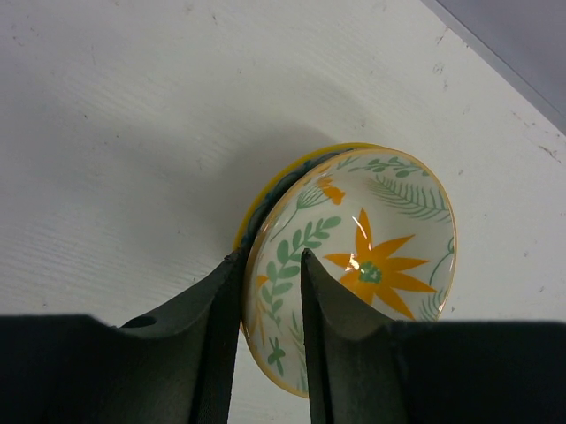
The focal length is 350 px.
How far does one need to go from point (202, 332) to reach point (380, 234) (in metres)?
0.131

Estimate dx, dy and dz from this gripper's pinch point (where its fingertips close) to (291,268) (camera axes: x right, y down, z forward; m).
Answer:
(0.010, 0.003, 0.032)

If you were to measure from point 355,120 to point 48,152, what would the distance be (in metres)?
0.167

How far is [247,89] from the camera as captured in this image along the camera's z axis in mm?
189

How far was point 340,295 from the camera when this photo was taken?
0.093 metres

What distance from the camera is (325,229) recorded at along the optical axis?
185 mm

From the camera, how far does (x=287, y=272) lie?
179mm

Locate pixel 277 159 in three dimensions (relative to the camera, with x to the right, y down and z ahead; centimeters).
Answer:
(-0.7, -3.2, 20.2)

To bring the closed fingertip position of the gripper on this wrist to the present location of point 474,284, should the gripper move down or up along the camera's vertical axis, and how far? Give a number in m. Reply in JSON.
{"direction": "down", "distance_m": 0.031}

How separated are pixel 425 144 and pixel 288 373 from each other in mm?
170

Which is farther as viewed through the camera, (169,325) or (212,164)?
(212,164)

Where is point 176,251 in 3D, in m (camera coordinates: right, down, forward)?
(-0.063, 0.021, 0.194)

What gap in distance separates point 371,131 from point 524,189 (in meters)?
0.148

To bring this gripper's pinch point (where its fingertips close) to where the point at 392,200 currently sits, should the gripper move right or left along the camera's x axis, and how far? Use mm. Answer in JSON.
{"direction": "right", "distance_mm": 62}

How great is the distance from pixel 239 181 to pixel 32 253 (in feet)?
0.364

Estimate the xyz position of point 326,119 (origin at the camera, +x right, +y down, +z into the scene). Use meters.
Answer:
(0.023, -0.057, 0.207)

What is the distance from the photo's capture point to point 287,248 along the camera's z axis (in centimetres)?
17.8

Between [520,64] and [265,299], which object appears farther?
[520,64]

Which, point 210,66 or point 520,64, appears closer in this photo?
point 210,66

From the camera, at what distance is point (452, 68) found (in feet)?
0.746

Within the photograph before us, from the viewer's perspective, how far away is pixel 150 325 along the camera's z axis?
7.2 centimetres

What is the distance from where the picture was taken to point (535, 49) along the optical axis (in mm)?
227

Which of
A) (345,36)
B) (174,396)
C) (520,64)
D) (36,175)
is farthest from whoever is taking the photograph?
(520,64)

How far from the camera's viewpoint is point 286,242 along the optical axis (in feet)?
0.579

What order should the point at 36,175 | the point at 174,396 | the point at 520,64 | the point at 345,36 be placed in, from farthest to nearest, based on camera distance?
the point at 520,64, the point at 345,36, the point at 36,175, the point at 174,396

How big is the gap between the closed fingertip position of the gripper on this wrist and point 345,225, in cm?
5.9

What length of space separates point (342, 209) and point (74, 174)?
13.8 centimetres
